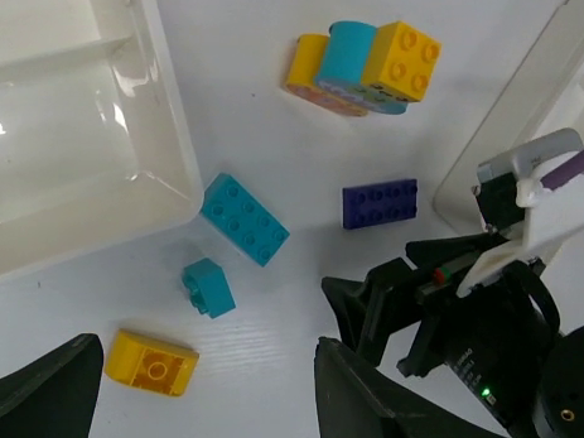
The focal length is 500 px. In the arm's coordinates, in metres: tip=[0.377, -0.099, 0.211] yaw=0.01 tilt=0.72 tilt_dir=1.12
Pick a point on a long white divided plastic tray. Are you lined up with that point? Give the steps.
Long white divided plastic tray: at (1, 130)
Going straight down, the gripper lands at: (104, 248)
Gap right in the picture: about -0.056 m
Gap up in the picture: about 0.074 m
Picture right, in the arm's axes = (cos(yaw), sin(yaw)) = (cos(0.01), sin(0.01)) = (1.000, 0.010)
Picture up, in the arm's axes = (-sin(yaw), cos(yaw)) = (-0.010, 1.000)
Move = gap right * picture right + gap up * picture up = -0.056 * (1.000, 0.010) + 0.074 * (-0.010, 1.000) = (-0.057, 0.073) m
Goal = tip + move = (0.377, -0.099) + (-0.057, 0.073) = (0.320, -0.026) m
Length of the move = sqrt((-0.057)^2 + 0.073^2) = 0.093 m
Lined up (within 0.02 m)? 0.093 >= 0.02, so no
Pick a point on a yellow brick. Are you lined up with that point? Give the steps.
Yellow brick: at (402, 57)
Going straight down, the gripper lands at: (104, 248)
Gap right in the picture: about 0.148 m
Gap up in the picture: about 0.111 m
Picture right, in the arm's axes = (cos(yaw), sin(yaw)) = (cos(0.01), sin(0.01)) = (1.000, 0.010)
Picture up, in the arm's axes = (-sin(yaw), cos(yaw)) = (-0.010, 1.000)
Move = gap right * picture right + gap up * picture up = 0.148 * (1.000, 0.010) + 0.111 * (-0.010, 1.000) = (0.147, 0.112) m
Goal = tip + move = (0.377, -0.099) + (0.147, 0.112) = (0.524, 0.013) m
Length of the move = sqrt(0.147^2 + 0.112^2) = 0.185 m
Lined up (within 0.02 m)? 0.185 >= 0.02, so no
